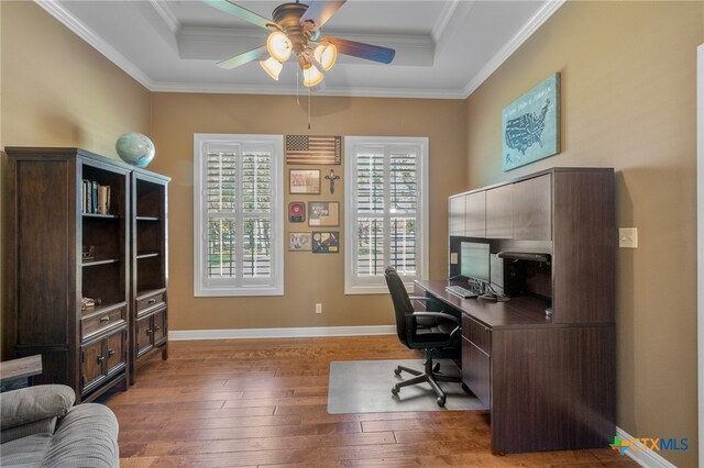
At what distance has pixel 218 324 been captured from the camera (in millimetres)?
3814

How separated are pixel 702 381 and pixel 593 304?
1.73ft

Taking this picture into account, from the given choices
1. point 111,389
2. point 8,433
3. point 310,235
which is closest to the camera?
point 8,433

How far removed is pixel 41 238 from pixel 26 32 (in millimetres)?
1504

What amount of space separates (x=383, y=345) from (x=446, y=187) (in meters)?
2.12

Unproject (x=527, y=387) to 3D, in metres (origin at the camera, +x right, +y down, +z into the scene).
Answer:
(1.03, 0.90, 1.83)

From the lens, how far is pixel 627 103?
1.83m

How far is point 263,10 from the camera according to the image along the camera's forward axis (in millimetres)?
2826

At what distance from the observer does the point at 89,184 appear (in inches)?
93.2

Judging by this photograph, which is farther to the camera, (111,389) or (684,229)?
(111,389)

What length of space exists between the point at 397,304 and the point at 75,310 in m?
2.25

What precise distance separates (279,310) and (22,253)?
2354 mm

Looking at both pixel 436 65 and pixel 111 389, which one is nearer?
pixel 111 389

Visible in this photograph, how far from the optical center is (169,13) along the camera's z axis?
2885mm

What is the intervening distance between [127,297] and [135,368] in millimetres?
716

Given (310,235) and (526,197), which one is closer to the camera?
(526,197)

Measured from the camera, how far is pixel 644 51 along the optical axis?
1.73 m

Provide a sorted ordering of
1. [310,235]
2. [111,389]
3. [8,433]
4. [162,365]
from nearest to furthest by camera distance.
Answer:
[8,433], [111,389], [162,365], [310,235]

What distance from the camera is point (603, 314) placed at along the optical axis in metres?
1.88

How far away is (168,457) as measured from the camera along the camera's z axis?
1859 mm

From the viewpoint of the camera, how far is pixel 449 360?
3.19m

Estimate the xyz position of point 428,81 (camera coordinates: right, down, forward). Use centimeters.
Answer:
(91, -181, 372)

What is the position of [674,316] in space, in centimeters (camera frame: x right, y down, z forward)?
(164, 42, 159)
